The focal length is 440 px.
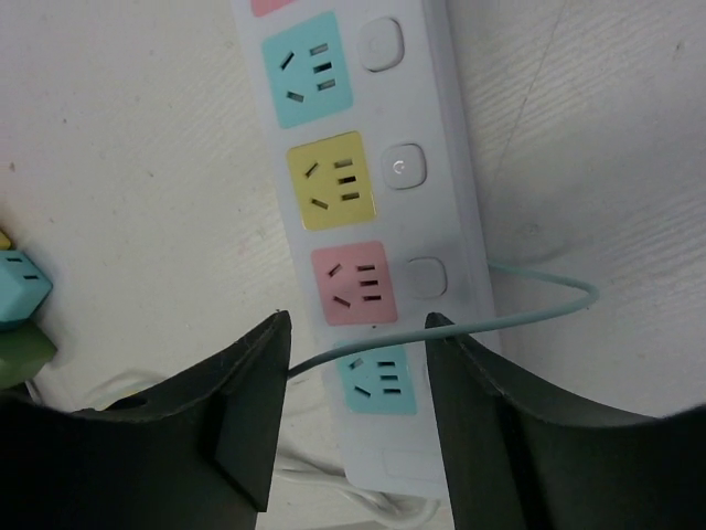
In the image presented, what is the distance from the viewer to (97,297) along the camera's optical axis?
0.990ft

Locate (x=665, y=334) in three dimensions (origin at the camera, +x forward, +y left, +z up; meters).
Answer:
(0.167, -0.119, -0.024)

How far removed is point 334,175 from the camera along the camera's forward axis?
17.1 cm

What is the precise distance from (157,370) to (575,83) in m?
0.29

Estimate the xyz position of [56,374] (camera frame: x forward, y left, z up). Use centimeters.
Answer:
(35.1, 25.0, -8.4)

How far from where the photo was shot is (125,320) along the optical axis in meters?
0.30

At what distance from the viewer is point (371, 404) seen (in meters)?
0.19

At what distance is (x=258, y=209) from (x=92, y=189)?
12.9 cm

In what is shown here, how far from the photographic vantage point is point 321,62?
161 millimetres

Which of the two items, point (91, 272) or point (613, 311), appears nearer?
point (613, 311)

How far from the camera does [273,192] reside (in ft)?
0.72

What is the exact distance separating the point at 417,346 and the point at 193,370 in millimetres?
100

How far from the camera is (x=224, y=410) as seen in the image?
8.0 centimetres

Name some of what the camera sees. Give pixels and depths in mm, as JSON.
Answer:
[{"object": "pale green lead", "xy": [590, 288], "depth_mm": 174}, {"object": "white power strip", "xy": [364, 210], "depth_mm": 170}]

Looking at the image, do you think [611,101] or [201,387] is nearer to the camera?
[201,387]

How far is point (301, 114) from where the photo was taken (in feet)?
0.56

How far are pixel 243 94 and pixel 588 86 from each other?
153 mm

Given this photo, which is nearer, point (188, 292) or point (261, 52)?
point (261, 52)
